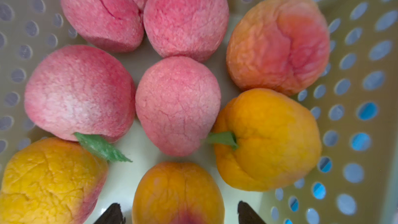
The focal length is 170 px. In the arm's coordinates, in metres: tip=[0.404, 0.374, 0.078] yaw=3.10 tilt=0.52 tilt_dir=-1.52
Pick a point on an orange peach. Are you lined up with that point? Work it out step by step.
Orange peach: pixel (175, 186)
Spot straight below the gripper: (180, 212)
Offset right in the picture ≈ -0.003 m
Offset up in the picture ≈ 0.012 m
Picture right, in the arm's axes = (cos(yaw), sin(yaw)) = (cos(3.10), sin(3.10)) = (-0.999, 0.042)
Picture up, in the arm's axes = (-sin(yaw), cos(yaw)) = (-0.042, -0.999)
Move = offset right × picture right + offset up × picture up = -0.003 × (-0.999, 0.042) + 0.012 × (-0.042, -0.999) = (0.002, -0.012) m
Target = tip + move = (0.404, 0.374) + (0.002, -0.012) = (0.406, 0.362) m
Distance to move = √(0.002² + (-0.012)²) = 0.012 m
Lined up (within 0.02 m)? 0.012 < 0.02, so yes
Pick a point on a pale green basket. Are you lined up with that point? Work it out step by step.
Pale green basket: pixel (356, 102)
Spot straight below the gripper: (180, 212)
Offset right in the picture ≈ 0.092 m
Offset up in the picture ≈ 0.059 m
Picture right, in the arm's axes = (cos(yaw), sin(yaw)) = (cos(3.10), sin(3.10)) = (-0.999, 0.042)
Picture up, in the arm's axes = (-sin(yaw), cos(yaw)) = (-0.042, -0.999)
Move = offset right × picture right + offset up × picture up = 0.092 × (-0.999, 0.042) + 0.059 × (-0.042, -0.999) = (-0.094, -0.055) m
Target = tip + move = (0.404, 0.374) + (-0.094, -0.055) = (0.310, 0.319) m
Distance to move = √((-0.094)² + (-0.055)²) = 0.109 m
Lined up (within 0.02 m)? 0.109 ≥ 0.02, so no
